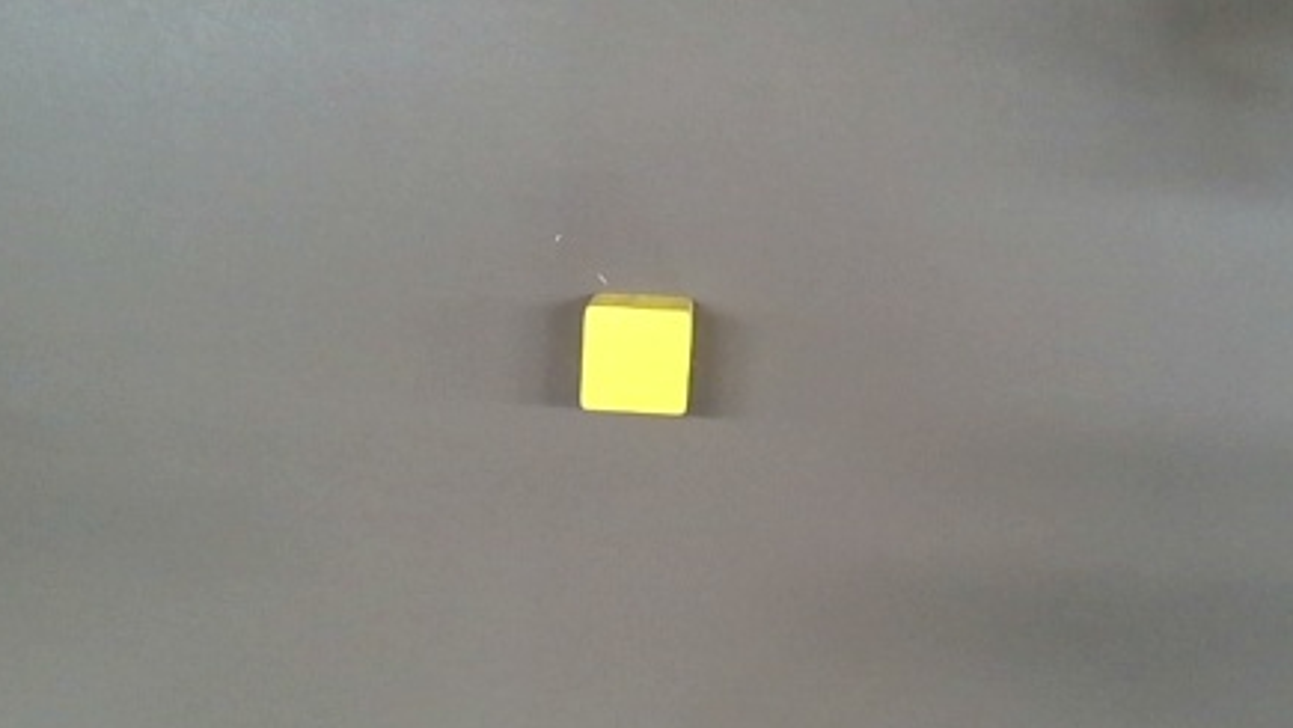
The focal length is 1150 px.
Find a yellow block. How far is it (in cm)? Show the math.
Location: (637, 334)
Endpoints: (634, 411), (640, 295)
Apparent size = √((640 - 634)² + (411 - 295)²) = 116 px
Physical size ≈ 5.4 cm
Depth = focal length × physical size / apparent size = 1150 × 5.4 / 116 = 53.5 cm
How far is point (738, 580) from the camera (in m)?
0.608
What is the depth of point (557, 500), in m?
0.601
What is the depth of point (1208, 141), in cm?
55.5
